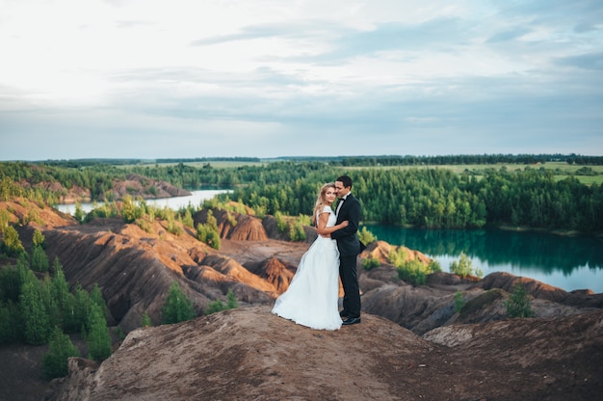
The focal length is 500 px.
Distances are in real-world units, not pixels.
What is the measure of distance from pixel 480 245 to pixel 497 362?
72698 mm

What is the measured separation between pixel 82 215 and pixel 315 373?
6830 cm

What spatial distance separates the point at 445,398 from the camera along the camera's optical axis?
8180 millimetres

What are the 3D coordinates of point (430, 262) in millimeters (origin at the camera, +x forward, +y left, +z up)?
(50781, -13088, -6323)

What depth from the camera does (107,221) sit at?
61.7 meters

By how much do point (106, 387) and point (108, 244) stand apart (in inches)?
1244

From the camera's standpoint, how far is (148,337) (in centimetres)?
1252

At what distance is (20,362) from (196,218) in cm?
4770

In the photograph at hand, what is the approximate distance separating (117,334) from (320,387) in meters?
24.4

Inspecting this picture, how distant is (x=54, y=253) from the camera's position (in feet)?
137

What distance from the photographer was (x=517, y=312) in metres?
19.3

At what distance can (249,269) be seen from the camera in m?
47.3

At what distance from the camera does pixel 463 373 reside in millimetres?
9203

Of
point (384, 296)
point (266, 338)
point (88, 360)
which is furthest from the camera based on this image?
point (384, 296)

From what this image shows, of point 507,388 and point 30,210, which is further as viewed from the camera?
point 30,210

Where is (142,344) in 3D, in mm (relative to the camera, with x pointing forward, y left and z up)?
(12070, 3857, -3484)

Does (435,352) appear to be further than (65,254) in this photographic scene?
No

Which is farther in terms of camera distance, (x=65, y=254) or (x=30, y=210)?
(x=30, y=210)

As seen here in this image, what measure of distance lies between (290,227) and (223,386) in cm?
6153

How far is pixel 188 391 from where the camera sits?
28.5 ft

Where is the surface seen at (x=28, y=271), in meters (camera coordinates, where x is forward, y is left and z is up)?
(32.94, 18.03, -4.67)

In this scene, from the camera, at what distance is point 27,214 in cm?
5419

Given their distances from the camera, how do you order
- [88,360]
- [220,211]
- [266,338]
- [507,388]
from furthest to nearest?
[220,211] > [88,360] > [266,338] > [507,388]
